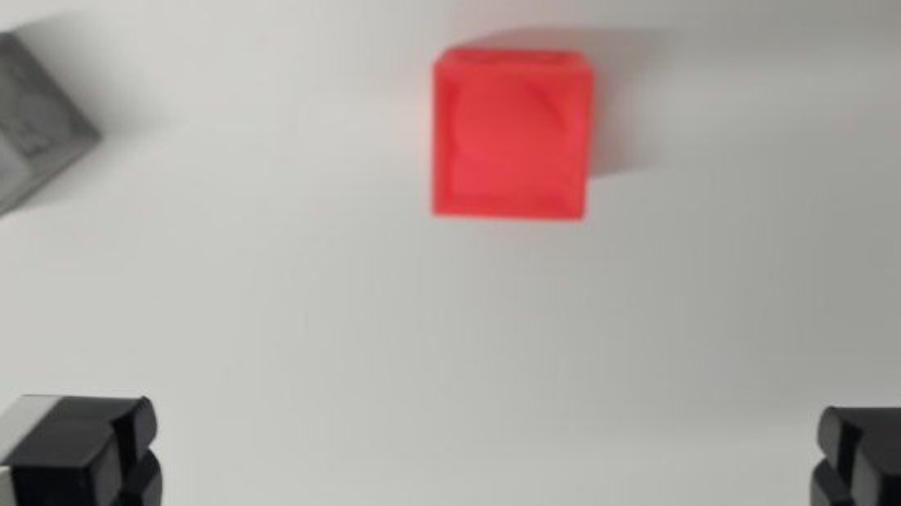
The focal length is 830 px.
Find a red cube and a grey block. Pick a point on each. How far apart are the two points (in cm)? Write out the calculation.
Red cube: at (511, 108), depth ≈ 28.0 cm
Grey block: at (27, 133), depth ≈ 29.9 cm
Gap in the image plane ≈ 17.4 cm
Depth gap = 29.9 − 28.0 = 1.9 cm
Distance = √(gap in the image plane² + depth gap²) = √(17.4² + 1.9²) = 17.5 cm
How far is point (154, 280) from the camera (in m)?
0.356
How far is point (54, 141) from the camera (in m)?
0.310
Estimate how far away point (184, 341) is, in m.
0.364
